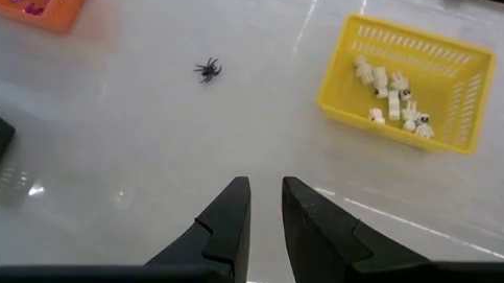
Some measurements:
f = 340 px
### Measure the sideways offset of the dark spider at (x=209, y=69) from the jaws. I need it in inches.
I'd say 2.0 in left.

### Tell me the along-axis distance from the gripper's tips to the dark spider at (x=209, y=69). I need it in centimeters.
Approx. 32.8 cm.

